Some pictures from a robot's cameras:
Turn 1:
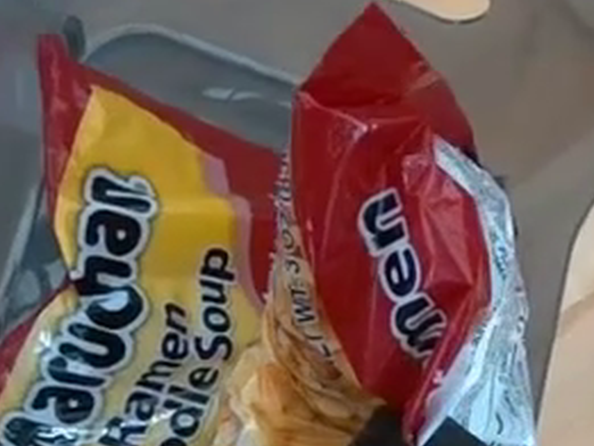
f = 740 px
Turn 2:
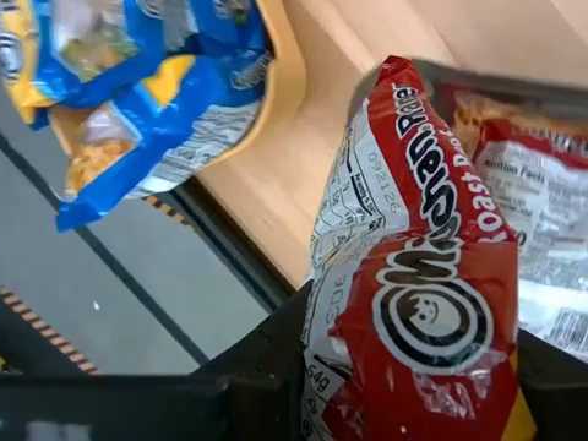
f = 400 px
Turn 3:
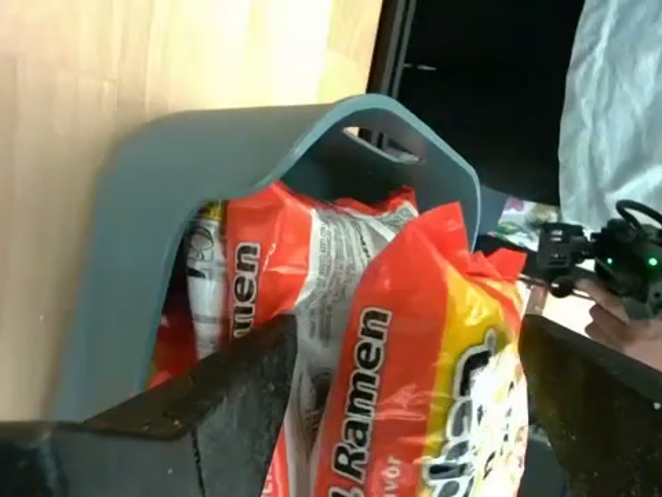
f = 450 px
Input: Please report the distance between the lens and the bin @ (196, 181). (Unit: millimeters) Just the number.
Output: 107
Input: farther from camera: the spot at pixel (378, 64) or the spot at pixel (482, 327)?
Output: spot at pixel (378, 64)
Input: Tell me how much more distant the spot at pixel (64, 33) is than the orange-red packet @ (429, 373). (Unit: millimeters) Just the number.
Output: 25
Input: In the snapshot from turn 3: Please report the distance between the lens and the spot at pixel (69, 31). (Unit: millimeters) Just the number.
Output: 120
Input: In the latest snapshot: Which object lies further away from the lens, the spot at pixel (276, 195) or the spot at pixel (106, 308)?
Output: spot at pixel (106, 308)
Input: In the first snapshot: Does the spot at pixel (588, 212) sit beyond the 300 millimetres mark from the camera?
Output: no
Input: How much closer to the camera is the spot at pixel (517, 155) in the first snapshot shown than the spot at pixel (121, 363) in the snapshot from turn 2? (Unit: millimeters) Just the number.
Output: 1726
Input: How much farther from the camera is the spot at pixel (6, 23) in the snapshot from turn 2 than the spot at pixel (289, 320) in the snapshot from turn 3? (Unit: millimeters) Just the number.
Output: 110
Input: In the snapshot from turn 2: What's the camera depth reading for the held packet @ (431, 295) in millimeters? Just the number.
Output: 63
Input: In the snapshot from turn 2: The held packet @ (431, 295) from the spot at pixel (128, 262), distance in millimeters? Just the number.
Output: 1803
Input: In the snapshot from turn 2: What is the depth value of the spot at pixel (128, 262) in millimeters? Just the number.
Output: 1715
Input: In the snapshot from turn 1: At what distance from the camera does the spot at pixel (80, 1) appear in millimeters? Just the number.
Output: 214
